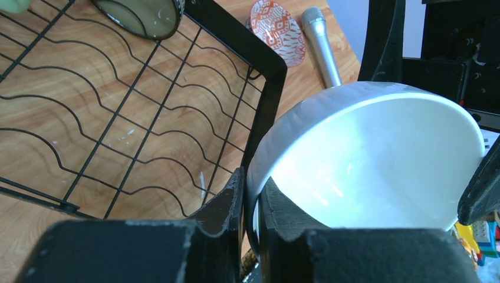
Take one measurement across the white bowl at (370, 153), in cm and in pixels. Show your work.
Real span ≈ 11.2 cm
Opposite edges: (247, 173), (483, 146)
Span in pixels = √((483 - 247)² + (173 - 146)²) = 238 px
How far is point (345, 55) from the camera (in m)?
0.626
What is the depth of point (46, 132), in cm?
24.5
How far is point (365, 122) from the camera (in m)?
0.153
